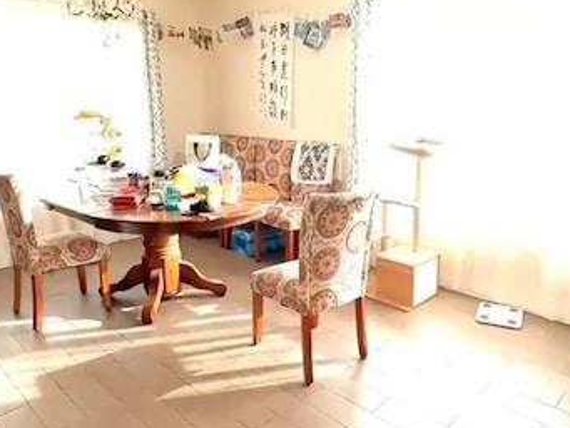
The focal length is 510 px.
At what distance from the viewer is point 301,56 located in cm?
396

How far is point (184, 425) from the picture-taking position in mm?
2097

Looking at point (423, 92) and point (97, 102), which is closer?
point (423, 92)

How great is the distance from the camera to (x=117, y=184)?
10.5 feet

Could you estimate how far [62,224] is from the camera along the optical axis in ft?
13.5

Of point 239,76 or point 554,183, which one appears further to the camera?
point 239,76

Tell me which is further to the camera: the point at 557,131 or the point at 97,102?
the point at 97,102

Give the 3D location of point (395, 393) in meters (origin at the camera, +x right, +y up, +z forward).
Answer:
(0.49, -0.79, 2.27)

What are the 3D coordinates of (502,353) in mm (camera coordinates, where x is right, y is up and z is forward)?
(1113, -710, 2592)

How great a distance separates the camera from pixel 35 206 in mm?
3936

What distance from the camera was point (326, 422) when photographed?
209 cm

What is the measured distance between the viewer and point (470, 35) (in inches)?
117

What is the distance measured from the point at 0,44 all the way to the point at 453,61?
121 inches

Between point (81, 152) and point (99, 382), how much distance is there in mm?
2186

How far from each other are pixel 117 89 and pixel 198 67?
0.90 meters

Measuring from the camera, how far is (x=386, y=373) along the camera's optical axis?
2434 millimetres

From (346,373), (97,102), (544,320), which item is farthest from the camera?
(97,102)

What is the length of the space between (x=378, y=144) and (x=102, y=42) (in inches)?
91.3

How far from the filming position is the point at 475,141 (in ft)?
10.0

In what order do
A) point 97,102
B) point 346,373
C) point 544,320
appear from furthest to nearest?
1. point 97,102
2. point 544,320
3. point 346,373

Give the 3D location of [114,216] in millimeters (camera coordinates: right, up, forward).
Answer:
(-859, -9, 2606)

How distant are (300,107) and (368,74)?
0.79 meters

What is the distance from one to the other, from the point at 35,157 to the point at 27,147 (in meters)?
0.09
